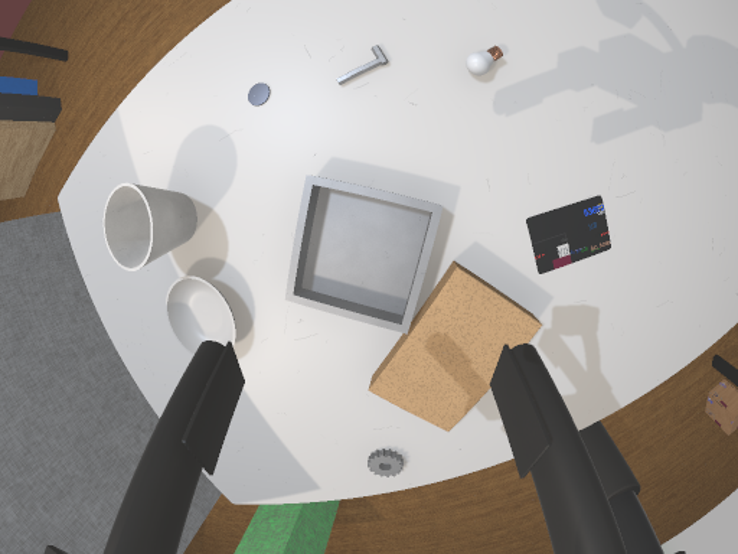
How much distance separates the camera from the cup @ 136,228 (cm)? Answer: Around 26.9 cm.
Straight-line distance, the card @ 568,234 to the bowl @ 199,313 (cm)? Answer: I'd say 39.5 cm.
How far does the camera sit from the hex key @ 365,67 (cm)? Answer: Somewhere near 23.0 cm.
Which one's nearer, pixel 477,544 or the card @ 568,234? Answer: Going with the card @ 568,234.
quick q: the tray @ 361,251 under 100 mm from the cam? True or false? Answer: false
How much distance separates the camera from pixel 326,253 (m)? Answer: Looks like 0.282 m.
